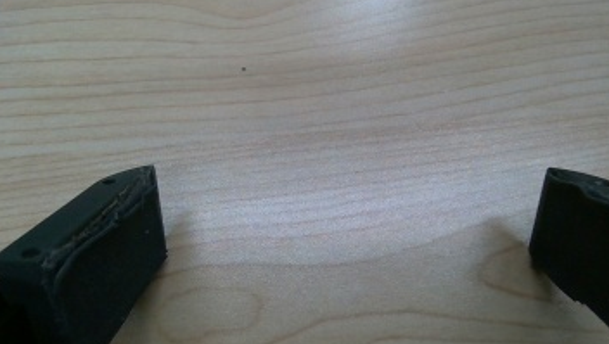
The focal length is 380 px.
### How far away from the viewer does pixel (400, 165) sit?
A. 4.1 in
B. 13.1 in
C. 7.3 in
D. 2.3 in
A

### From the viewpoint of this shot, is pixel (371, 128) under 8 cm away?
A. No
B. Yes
A

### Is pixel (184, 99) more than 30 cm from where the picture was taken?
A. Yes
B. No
B

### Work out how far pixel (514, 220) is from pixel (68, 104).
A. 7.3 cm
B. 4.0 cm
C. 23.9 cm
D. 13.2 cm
D

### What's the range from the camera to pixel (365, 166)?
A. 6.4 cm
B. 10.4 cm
B

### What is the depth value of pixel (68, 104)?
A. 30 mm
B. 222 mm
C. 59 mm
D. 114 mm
D

